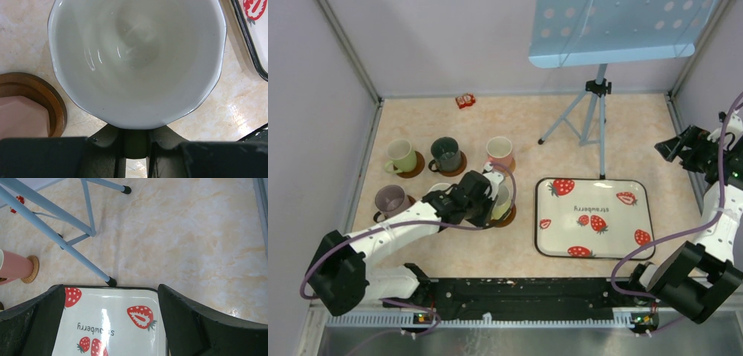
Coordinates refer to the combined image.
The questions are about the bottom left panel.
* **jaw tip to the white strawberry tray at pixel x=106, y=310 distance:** 10 inches.
